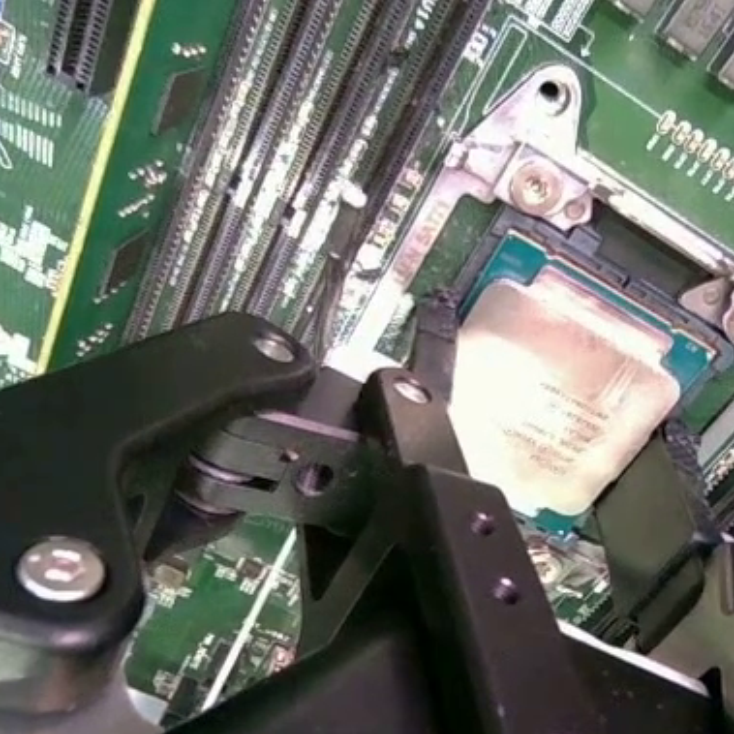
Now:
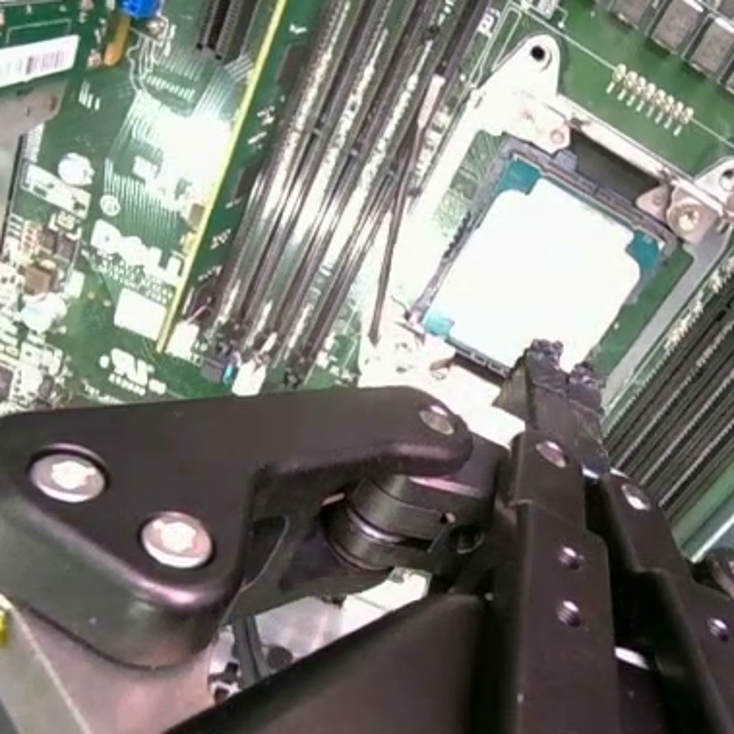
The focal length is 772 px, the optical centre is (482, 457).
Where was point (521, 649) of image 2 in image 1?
on the gripper
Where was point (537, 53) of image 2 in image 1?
[549, 91]
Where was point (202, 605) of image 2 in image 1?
on the gripper
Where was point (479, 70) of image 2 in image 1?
[464, 113]
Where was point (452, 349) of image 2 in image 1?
hidden
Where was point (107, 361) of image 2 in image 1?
out of view
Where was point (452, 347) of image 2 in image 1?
hidden
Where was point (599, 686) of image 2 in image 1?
on the gripper
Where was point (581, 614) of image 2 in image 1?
on the gripper
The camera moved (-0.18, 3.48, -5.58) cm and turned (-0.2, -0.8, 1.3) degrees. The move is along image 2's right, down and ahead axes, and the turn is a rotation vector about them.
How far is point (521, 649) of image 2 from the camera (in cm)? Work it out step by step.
In image 1: it moves with the camera, so can't triangulate
Estimated depth ≈ 7.4 cm
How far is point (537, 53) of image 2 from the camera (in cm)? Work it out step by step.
In image 1: (549, 91)
Lens distortion: small
With the camera's turn undone = (549, 91) rotated by (0.2, 0.8, -1.3) degrees = (552, 86)
Shift in y = 86 - 53 = 33 px
Pixels from centre = 86 - 457 = -371 px
Depth = (focal length * move down - pixels from centre * move ahead) / shift = (772 * 3.48 - (-371) * (-5.58)) / 33 = (2686.56 - 2070.18) / 33 = 616.38 / 33 = 18.7 cm
